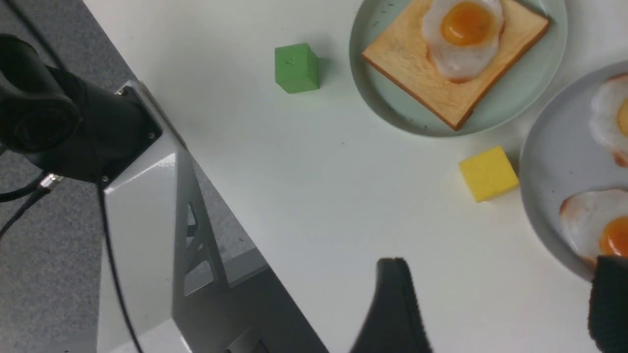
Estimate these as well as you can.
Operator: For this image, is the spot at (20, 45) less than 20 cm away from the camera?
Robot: No.
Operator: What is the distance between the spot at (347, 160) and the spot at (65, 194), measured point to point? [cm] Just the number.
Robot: 141.4
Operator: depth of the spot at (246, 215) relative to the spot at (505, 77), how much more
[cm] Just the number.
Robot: 6.4
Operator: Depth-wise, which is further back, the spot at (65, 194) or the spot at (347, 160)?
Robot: spot at (65, 194)
